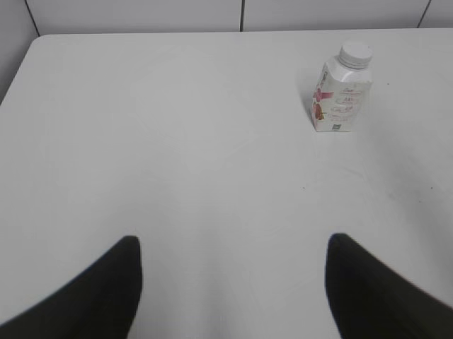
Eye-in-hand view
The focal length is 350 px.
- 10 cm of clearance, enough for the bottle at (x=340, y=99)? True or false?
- True.
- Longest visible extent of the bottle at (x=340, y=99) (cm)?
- 12.6 cm.
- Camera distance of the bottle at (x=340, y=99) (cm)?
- 46.4 cm.
